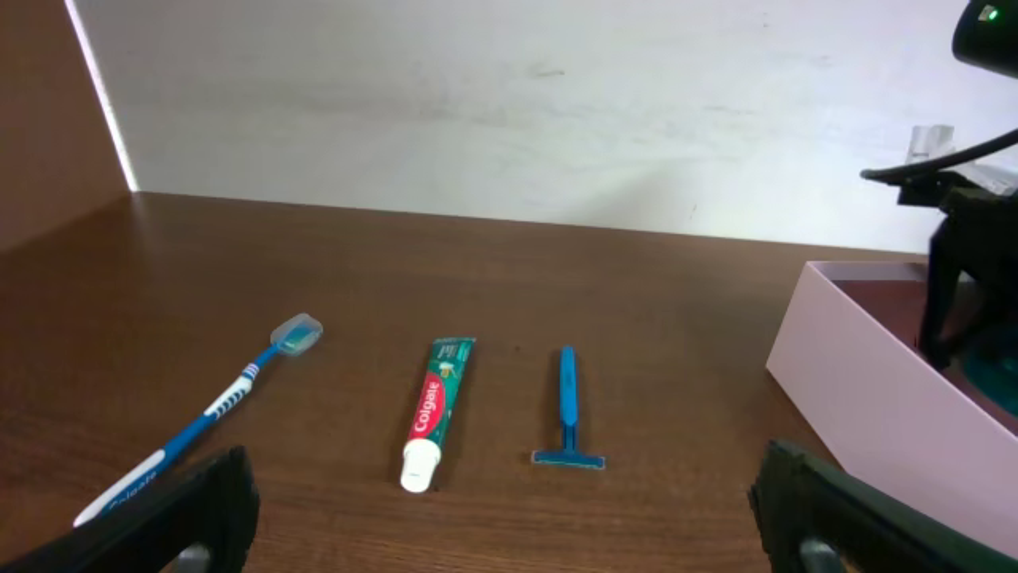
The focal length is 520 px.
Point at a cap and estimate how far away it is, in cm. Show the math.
Location: (422, 454)
Edge pixels: (417, 493), (424, 439)
Apparent size = √((424 − 417)² + (493 − 439)²) = 54 px
True size ≈ 2.8 cm
Distance = focal length × true size / apparent size = 520 × 2.8 / 54 = 27.0 cm
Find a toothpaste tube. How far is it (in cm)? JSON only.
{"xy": [450, 349], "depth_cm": 38.0}
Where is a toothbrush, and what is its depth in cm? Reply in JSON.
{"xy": [298, 333], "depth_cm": 39.1}
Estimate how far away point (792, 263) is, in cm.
56.4
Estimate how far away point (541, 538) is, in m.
0.27
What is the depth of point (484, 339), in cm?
41.5
